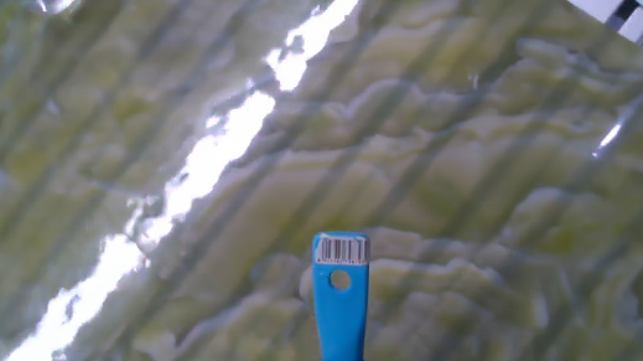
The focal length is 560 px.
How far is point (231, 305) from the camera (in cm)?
35.5
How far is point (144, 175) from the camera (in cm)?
37.5
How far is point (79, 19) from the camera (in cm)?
39.8
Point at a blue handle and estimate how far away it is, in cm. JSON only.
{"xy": [340, 304], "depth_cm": 15.7}
